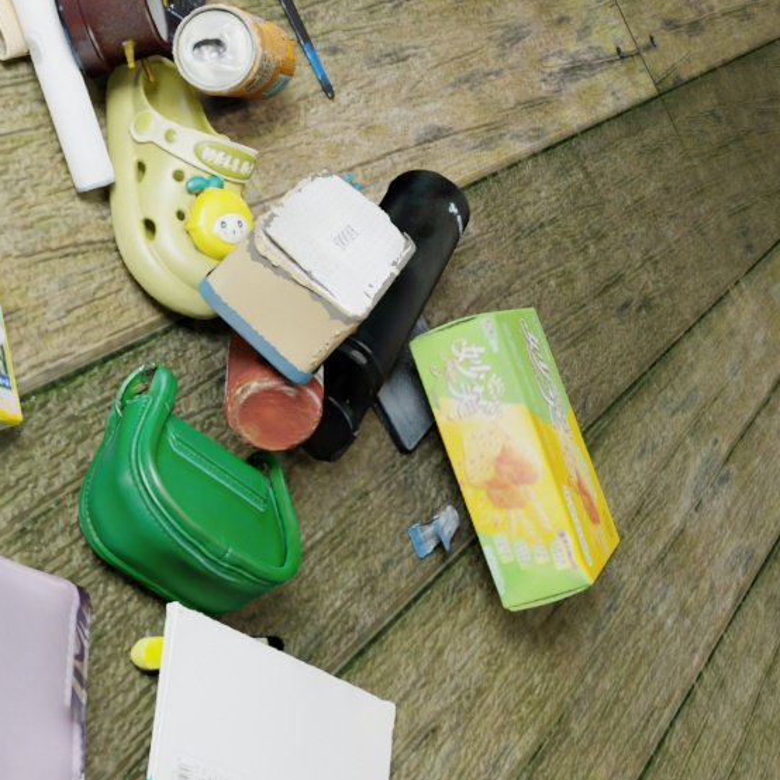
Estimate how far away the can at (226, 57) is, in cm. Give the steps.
Edge pixels: (172, 50), (296, 50)
Actual size across the view ≈ 8.5 cm
Size in pixels = 296 − 172 = 124 px
Focal length ≈ 1290 px
Depth = focal length × actual size / size in pixels = 1290 × 8.5 / 124 = 88.4 cm
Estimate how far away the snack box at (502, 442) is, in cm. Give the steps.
Edge pixels: (467, 316), (568, 597)
Actual size across the view ≈ 22.8 cm
Size in pixels = √((568 − 467)² + (597 − 316)²) = 299 px
Depth = focal length × actual size / size in pixels = 1290 × 22.8 / 299 = 98.4 cm
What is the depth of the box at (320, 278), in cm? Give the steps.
Edge pixels: (372, 201), (246, 341)
Actual size across the view ≈ 11.3 cm
Size in pixels = √((372 − 246)² + (341 − 201)²) = 188 px
Depth = focal length × actual size / size in pixels = 1290 × 11.3 / 188 = 77.5 cm
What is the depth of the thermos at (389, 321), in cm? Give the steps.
Edge pixels: (440, 174), (313, 459)
Actual size across the view ≈ 22.4 cm
Size in pixels = √((440 − 313)² + (459 − 174)²) = 312 px
Depth = focal length × actual size / size in pixels = 1290 × 22.4 / 312 = 92.6 cm
